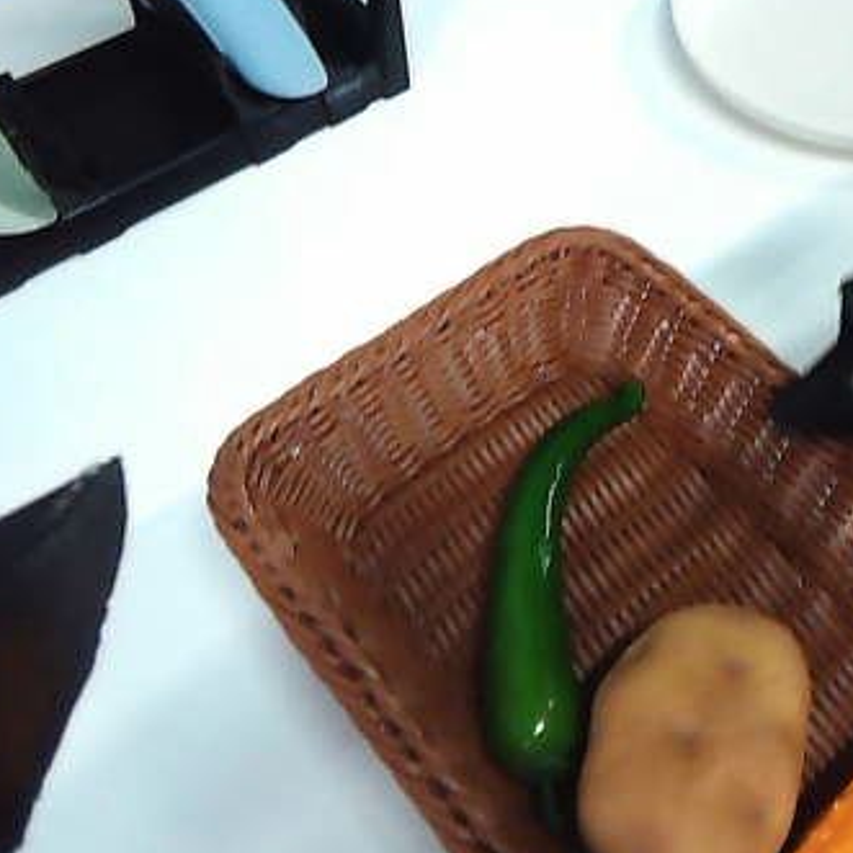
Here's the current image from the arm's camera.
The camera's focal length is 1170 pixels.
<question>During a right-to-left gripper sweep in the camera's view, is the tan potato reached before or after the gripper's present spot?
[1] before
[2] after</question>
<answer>1</answer>
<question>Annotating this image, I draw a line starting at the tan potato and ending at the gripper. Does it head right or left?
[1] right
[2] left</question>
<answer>2</answer>
